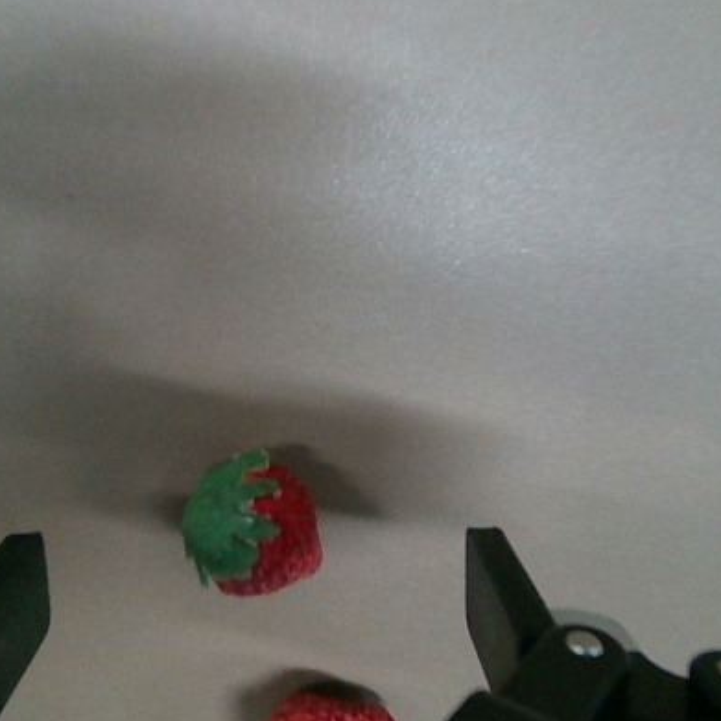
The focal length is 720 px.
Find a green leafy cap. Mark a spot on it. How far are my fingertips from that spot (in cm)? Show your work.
Where the fingertips would meet: pixel (258, 548), depth ≈ 16.4 cm
Green leafy cap: pixel (224, 530), depth ≈ 16.0 cm
Ahead = object depth − fingertip depth = 16.0 − 16.4 = -0.4 cm
Right of the fingertips ≈ -0.7 cm
Down from the fingertips ≈ -0.6 cm
Total distance = √(ahead² + right² + down²) = √((-0.4)² + (-0.7)² + (-0.6)²) = 1.0 cm
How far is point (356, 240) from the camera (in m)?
0.167
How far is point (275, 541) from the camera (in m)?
0.160
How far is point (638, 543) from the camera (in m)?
0.189
